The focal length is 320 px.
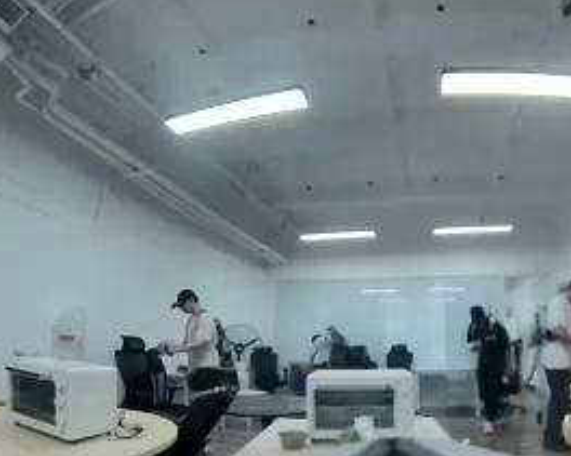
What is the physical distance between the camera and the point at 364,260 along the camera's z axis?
593.9 cm

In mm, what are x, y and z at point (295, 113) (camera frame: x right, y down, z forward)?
(80, -1341, 3846)

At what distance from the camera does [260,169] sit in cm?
515.1

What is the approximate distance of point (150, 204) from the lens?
4217 millimetres

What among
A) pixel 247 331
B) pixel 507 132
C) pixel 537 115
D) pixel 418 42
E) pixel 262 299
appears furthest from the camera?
pixel 262 299

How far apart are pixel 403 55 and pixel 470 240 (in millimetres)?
3839

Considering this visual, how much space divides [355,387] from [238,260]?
15.592 ft

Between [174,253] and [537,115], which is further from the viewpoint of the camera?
[174,253]

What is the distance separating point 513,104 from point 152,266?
4.68 meters

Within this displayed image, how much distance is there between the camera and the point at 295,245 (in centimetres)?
662.0

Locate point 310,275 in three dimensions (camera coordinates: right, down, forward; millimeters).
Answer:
(458, 904, 6240)

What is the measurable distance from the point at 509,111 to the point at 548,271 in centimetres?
325.0

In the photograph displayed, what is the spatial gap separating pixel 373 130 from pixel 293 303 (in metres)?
3.58

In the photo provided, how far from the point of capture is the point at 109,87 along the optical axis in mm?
2987

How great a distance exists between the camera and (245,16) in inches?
105.06

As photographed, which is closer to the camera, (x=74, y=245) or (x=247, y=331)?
(x=74, y=245)

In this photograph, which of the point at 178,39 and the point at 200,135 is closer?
the point at 178,39

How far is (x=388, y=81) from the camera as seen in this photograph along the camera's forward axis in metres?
3.17

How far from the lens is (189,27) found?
2801 mm

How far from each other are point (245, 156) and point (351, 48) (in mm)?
2356

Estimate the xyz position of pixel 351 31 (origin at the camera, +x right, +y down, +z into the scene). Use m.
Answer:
(0.491, -1.744, 2.687)

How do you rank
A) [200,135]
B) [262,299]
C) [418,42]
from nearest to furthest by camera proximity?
[418,42]
[200,135]
[262,299]

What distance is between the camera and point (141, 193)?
13.499 ft
